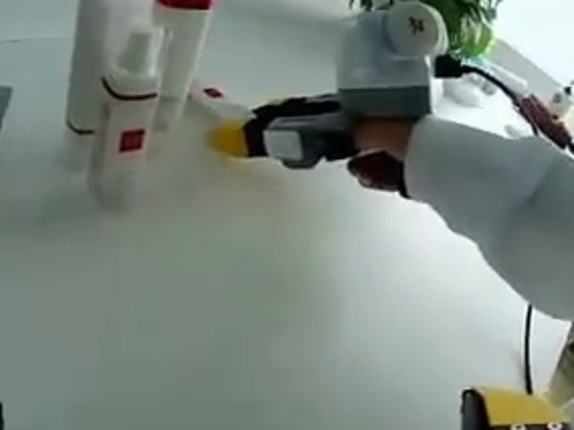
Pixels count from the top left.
Estimate the distance between the camera and the small white bottle at [132, 83].
[A] 45.3 centimeters
[B] 21.7 centimeters
[C] 15.0 centimeters
[D] 31.3 centimeters
[B]
Ignore everything else; how wide is the small white bottle at [132, 83]?
[A] 3.0 centimeters
[B] 1.3 centimeters
[C] 2.0 centimeters
[A]
